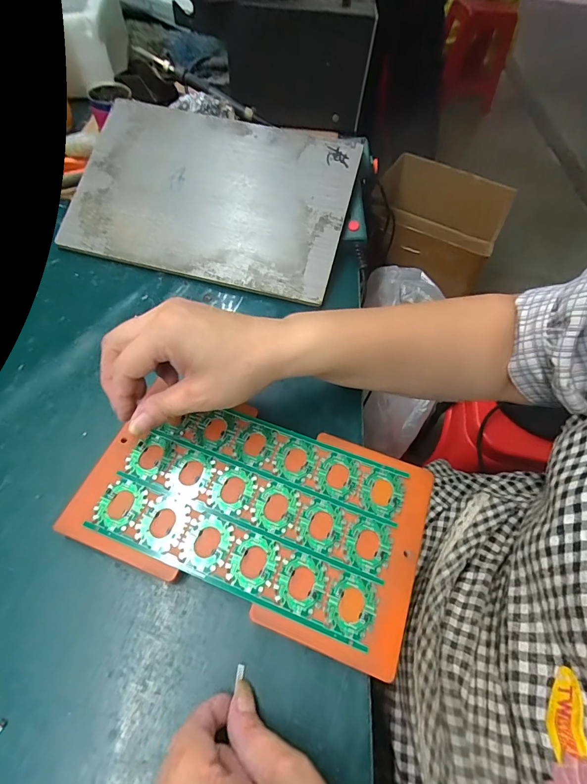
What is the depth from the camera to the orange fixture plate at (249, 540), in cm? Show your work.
Edges: (92, 467), (408, 611)
Physical size across the view ≈ 25.2 cm
Apparent size = √((408 − 92)² + (611 − 467)²) = 347 px
Focal length ≈ 390 px
Distance = focal length × physical size / apparent size = 390 × 25.2 / 347 = 28.3 cm
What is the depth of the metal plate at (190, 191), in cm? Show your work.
Edges: (87, 166), (344, 226)
Physical size across the view ≈ 29.4 cm
Apparent size = √((344 − 87)² + (226 − 166)²) = 264 px
Distance = focal length × physical size / apparent size = 390 × 29.4 / 264 = 43.4 cm
